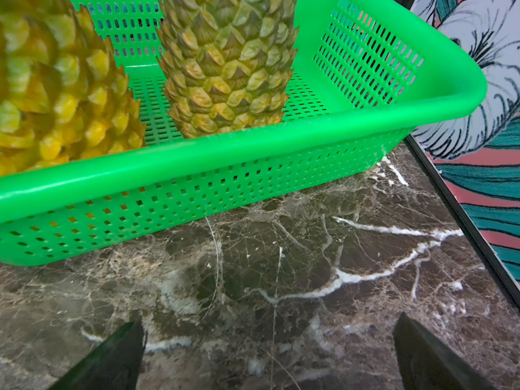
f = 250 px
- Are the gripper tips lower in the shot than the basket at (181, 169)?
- yes
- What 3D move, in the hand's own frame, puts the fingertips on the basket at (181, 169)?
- 0.032 m to the left, then 0.052 m up, then 0.025 m forward
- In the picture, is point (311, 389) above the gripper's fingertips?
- no
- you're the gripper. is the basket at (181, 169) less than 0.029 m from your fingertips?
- no
